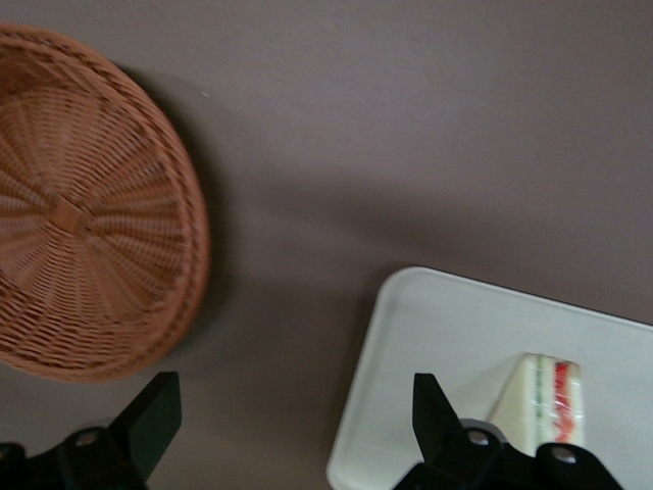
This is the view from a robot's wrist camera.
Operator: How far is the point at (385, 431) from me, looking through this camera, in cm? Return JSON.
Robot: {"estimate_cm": 39.6}
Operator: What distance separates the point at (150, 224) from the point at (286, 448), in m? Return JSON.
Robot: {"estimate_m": 0.269}
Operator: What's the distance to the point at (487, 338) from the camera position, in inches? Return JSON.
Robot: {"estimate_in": 14.0}
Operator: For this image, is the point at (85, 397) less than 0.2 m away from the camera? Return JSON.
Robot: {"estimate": false}
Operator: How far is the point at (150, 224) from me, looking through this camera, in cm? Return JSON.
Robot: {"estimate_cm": 35.0}
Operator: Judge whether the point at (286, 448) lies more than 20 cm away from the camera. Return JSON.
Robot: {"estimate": true}
